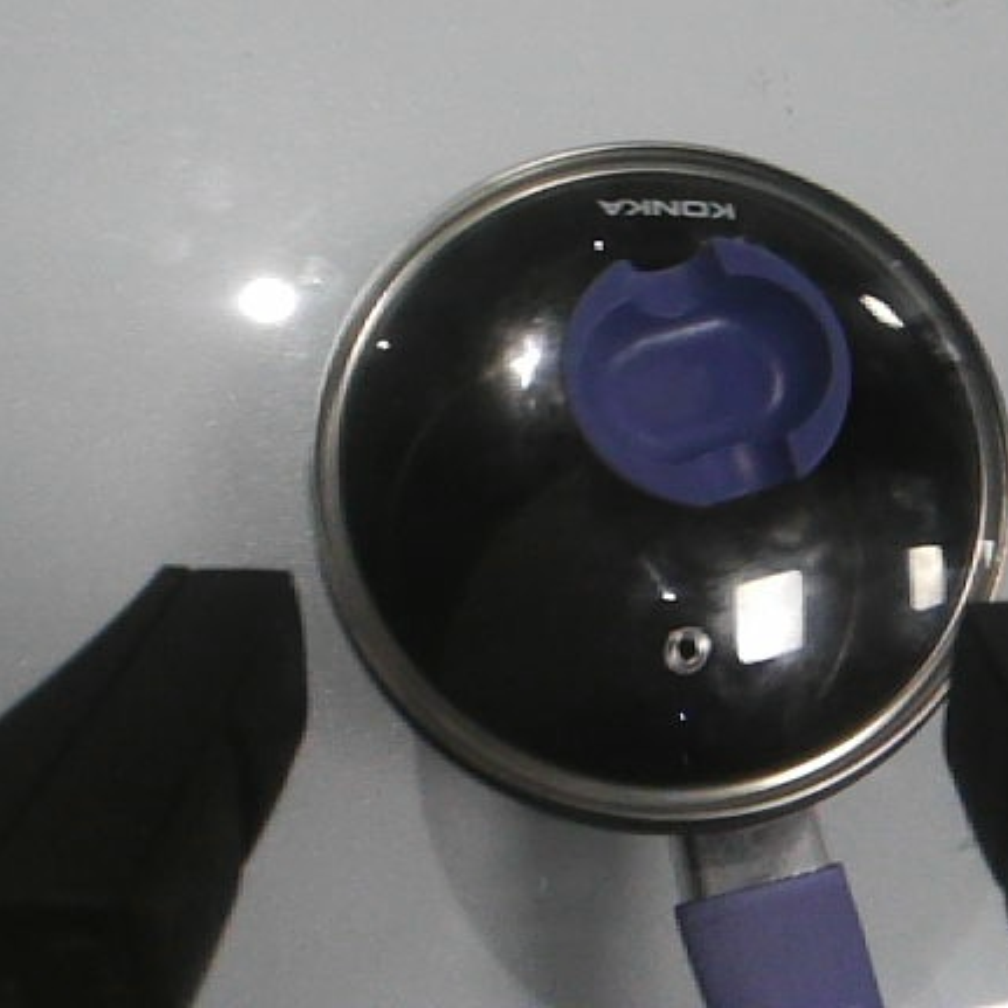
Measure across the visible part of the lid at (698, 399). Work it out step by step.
Physical size ≈ 17.5 cm
Edge pixels: (513, 787), (802, 181)
Apparent size = √((802 − 513)² + (787 − 181)²) = 671 px
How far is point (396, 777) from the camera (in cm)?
32.8
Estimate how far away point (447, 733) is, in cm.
24.8
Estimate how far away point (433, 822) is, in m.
0.324
